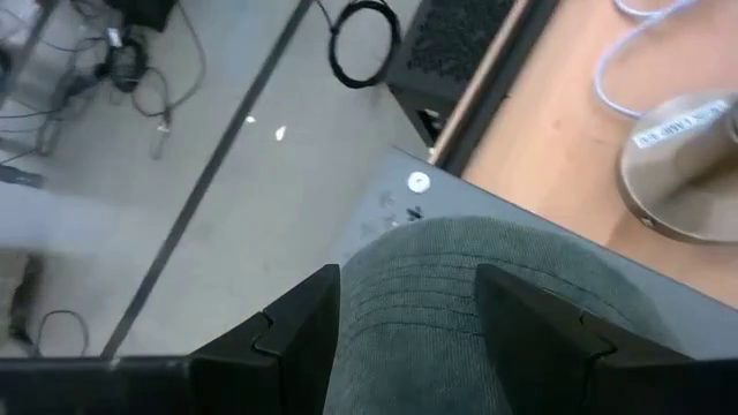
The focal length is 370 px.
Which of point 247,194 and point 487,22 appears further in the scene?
point 247,194

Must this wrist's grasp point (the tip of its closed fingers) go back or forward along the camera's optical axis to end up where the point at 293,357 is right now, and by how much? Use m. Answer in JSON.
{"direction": "back", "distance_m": 0.045}

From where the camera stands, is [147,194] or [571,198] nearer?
[571,198]

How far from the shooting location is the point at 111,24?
1909 mm

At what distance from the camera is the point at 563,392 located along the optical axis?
6.6 cm

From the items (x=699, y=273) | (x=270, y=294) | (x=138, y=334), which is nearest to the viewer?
(x=699, y=273)

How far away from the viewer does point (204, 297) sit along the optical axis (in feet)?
4.723

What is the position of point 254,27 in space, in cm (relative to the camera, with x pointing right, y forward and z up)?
(-52.1, 164.3, 81.6)

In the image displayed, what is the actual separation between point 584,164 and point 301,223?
1.147 metres

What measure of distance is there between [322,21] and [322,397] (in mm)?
1639

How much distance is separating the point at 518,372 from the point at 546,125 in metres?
0.248

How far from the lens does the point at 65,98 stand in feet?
6.880

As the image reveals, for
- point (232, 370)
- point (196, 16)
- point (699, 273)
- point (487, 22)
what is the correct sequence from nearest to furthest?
point (232, 370), point (699, 273), point (487, 22), point (196, 16)

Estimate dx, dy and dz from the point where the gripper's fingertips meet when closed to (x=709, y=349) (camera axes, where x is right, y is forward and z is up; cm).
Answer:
(10.0, 1.1, -2.6)

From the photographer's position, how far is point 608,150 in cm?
26.5

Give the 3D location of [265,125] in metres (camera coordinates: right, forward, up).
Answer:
(-0.426, 1.498, 0.347)

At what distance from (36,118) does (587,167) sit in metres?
2.865

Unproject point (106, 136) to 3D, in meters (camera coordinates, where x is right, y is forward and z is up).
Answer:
(-1.353, 1.887, 0.382)

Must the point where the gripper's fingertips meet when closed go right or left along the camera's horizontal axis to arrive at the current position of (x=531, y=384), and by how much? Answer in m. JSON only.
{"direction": "right", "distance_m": 0.023}

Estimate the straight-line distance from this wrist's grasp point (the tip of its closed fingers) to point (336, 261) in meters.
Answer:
0.069

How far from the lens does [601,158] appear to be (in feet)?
0.872

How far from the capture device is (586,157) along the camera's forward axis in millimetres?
270

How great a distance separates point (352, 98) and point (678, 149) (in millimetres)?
1221

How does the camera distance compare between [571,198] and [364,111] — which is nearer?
[571,198]

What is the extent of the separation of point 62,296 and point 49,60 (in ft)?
4.412

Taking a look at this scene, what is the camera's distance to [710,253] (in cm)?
23.3

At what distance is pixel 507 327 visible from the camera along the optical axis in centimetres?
8.6
